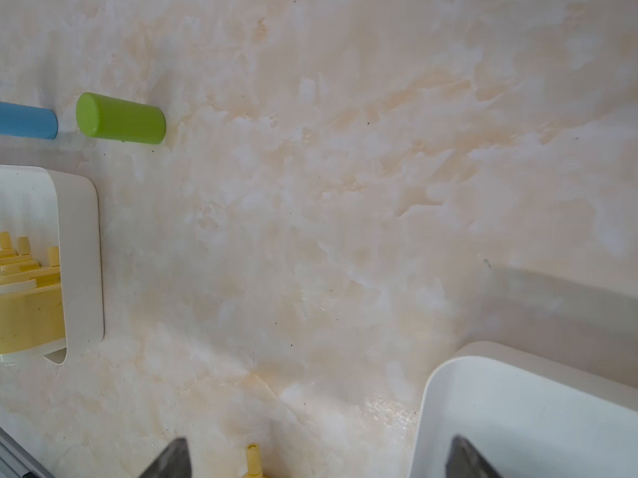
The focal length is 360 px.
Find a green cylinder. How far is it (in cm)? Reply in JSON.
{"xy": [109, 118], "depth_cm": 26.5}
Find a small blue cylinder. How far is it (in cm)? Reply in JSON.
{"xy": [4, 118], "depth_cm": 34.4}
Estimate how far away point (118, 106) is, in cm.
27.1
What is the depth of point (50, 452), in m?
0.499
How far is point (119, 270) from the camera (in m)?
0.364
